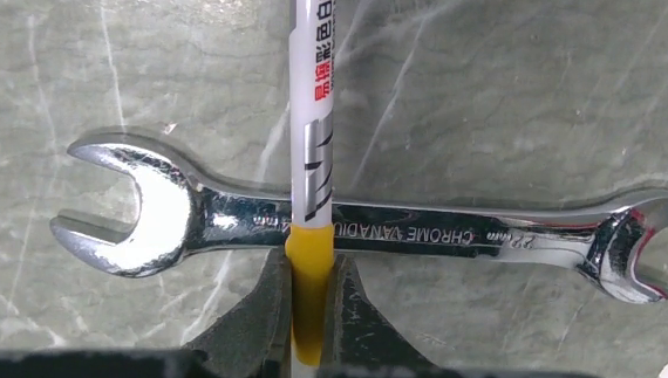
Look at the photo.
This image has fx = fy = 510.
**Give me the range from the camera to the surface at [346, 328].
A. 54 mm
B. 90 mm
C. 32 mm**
B

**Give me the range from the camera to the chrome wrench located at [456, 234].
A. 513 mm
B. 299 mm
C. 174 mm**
C

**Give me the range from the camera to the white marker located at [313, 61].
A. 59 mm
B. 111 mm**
B

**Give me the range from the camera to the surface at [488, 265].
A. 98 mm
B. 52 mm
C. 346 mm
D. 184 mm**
D

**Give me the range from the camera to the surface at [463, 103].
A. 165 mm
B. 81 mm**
A

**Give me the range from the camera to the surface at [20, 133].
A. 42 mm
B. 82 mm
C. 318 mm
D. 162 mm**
D

